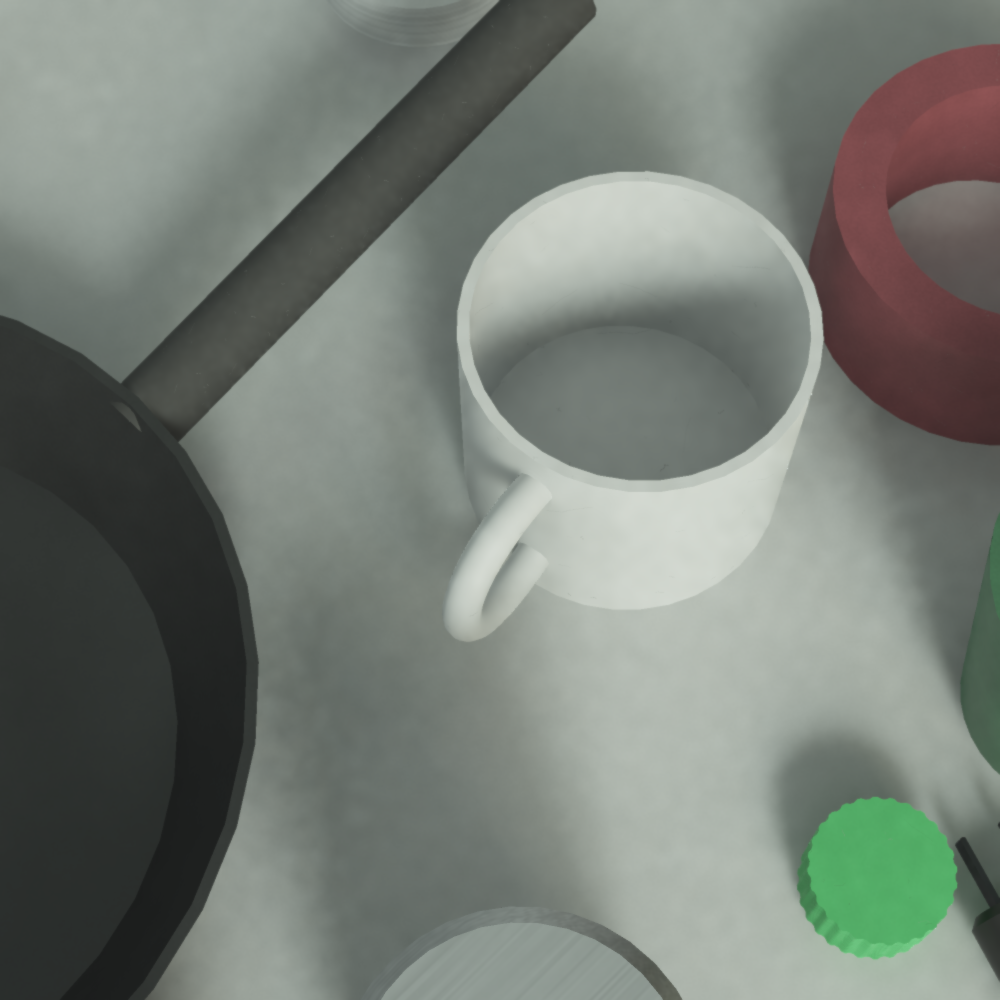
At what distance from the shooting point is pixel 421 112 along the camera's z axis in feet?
1.645

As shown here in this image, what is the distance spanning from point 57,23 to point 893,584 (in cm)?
31.8

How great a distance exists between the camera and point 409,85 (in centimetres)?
58.4

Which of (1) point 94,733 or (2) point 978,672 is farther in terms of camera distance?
(1) point 94,733

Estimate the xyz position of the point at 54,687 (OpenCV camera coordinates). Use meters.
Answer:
(-0.120, 0.051, 0.500)

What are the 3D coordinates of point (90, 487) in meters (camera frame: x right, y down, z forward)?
(-0.114, -0.003, 0.512)

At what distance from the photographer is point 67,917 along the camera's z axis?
47.4cm

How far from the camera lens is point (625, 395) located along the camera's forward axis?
1.753 ft

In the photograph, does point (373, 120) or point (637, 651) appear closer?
point (637, 651)

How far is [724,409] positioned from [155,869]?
0.668 ft

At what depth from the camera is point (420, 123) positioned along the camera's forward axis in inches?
19.71

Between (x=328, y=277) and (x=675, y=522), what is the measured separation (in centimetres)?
12.0

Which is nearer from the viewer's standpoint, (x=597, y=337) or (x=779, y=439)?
(x=779, y=439)

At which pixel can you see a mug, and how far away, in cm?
(626, 387), 53.6 cm

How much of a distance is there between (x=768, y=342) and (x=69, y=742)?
0.217 meters

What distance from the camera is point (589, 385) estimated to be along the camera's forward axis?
53.6cm

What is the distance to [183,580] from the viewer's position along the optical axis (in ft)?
1.612

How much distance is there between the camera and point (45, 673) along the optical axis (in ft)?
1.645
